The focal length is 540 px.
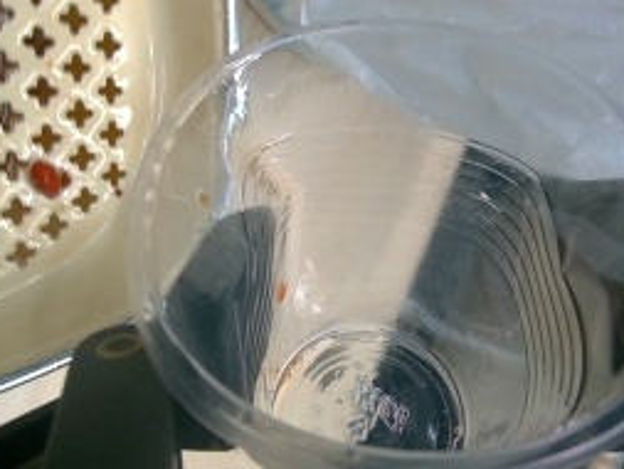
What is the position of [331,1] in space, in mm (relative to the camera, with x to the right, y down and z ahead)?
(9, -103, 231)

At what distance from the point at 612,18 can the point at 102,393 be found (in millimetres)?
185

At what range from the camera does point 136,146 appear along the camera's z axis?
0.553ft

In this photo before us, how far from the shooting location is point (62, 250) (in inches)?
6.37

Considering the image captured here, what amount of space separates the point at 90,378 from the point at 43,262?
105 millimetres

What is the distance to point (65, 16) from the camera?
14.3 cm

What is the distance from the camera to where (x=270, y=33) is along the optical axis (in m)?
0.28

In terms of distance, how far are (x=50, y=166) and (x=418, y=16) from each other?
14.7 centimetres

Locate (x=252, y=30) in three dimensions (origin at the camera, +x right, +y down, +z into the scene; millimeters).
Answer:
(-31, -107, 280)

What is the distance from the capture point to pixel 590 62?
0.19 meters

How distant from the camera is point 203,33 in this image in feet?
0.51

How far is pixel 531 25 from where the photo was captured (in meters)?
0.19

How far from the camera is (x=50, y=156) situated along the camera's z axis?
0.495ft
